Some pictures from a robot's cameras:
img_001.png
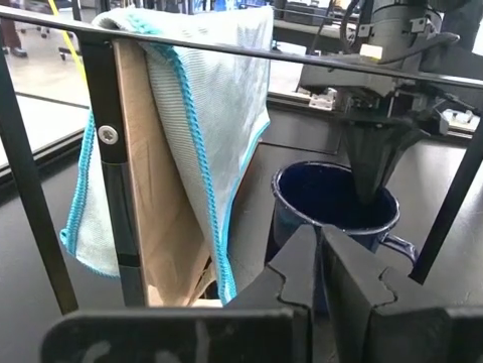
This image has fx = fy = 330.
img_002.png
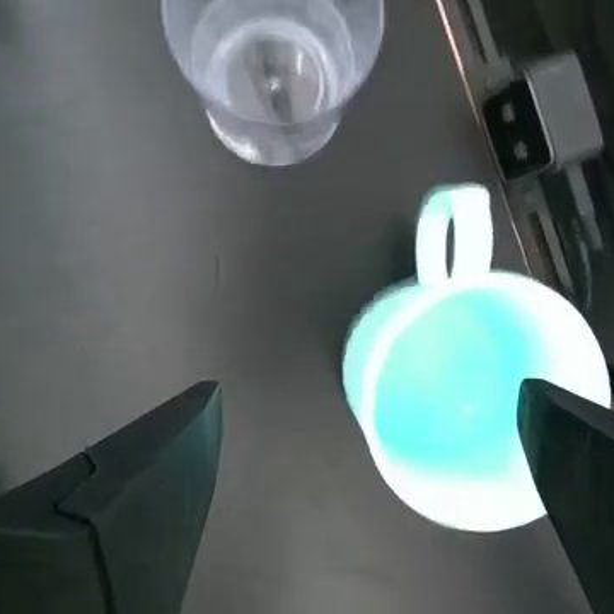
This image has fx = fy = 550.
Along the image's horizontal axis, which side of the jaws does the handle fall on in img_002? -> right
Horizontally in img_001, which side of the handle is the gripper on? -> left
